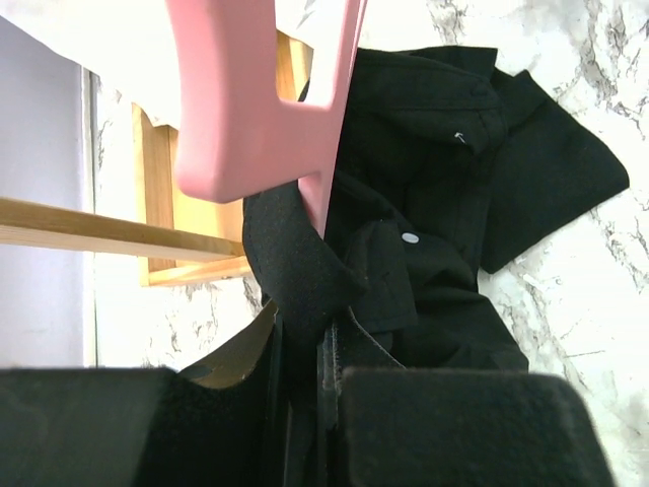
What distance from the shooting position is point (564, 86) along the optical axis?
36.8 cm

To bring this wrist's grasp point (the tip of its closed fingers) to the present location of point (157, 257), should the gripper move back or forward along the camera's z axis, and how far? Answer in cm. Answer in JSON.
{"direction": "forward", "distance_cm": 20.0}

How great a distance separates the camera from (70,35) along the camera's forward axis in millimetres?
505

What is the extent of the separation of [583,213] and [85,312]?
0.62 metres

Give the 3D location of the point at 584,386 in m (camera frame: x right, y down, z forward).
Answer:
(0.221, 0.118, 0.339)

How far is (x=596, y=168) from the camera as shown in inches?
13.46

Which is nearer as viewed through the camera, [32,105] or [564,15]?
[564,15]

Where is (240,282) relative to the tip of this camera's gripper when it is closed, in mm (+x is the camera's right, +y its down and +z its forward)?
(-96, 21, 323)

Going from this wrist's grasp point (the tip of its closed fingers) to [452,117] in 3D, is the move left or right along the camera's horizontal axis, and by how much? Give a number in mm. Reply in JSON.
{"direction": "right", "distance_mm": 86}

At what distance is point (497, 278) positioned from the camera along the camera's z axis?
372mm

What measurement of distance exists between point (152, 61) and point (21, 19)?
6.33 inches

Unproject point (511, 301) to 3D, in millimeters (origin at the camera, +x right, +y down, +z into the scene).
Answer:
(170, 49, 366)

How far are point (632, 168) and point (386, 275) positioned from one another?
0.29 m

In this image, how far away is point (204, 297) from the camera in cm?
48.8

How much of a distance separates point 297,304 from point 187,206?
0.44m

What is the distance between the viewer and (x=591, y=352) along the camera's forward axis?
1.115 ft

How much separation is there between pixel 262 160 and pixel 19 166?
60.3cm

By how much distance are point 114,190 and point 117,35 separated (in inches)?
7.94

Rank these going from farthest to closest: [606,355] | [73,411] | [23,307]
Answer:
1. [23,307]
2. [606,355]
3. [73,411]

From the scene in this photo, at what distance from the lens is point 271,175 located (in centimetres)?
7.6

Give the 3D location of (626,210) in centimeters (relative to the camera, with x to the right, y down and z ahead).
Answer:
(25.8, -3.3, 34.1)

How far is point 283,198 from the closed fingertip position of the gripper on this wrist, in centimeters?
5.6

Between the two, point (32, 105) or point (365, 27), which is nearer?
point (365, 27)

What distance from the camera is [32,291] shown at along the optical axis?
0.51m

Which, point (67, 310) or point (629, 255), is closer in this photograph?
point (629, 255)

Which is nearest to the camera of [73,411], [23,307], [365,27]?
[73,411]

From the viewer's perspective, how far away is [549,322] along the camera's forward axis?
1.161ft
